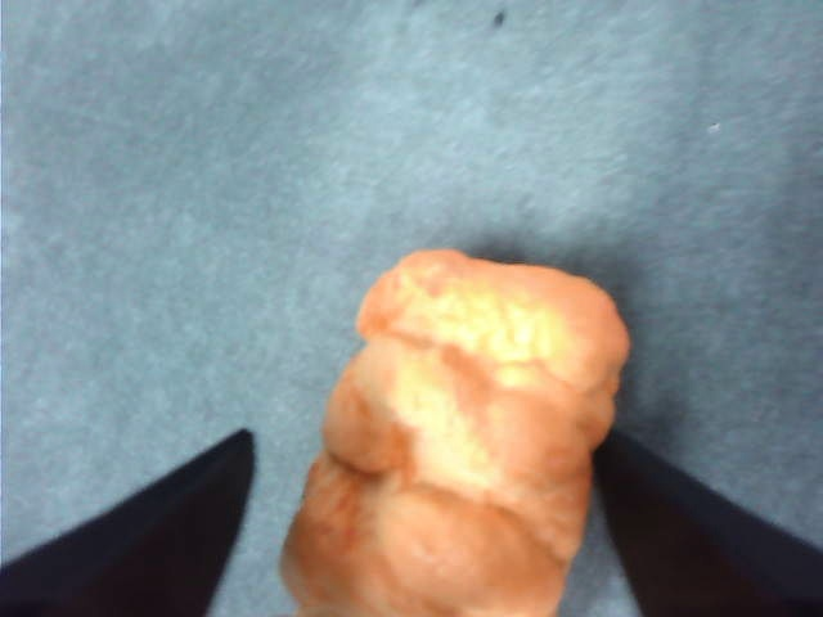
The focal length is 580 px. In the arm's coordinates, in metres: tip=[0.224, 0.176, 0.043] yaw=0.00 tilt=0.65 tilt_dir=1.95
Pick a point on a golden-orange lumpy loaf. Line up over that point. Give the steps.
Golden-orange lumpy loaf: at (461, 437)
Where the gripper would land: (426, 445)
Error right in the image ≈ 0.012 m
Error up in the image ≈ 0.001 m
Image right, in the arm's axes = (cos(yaw), sin(yaw)) = (cos(0.00), sin(0.00)) = (1.000, 0.000)
Image up, in the arm's axes = (-sin(yaw), cos(yaw)) = (0.000, 1.000)
Move = error right * image right + error up * image up = 0.012 * (1.000, 0.000) + 0.001 * (0.000, 1.000) = (0.012, 0.001) m
New position = tip + move = (0.224, 0.176) + (0.012, 0.001) = (0.236, 0.177) m
Distance to move = sqrt(0.012^2 + 0.001^2) = 0.012 m
Already lined up (within 0.02 m)? 0.012 < 0.02, so yes
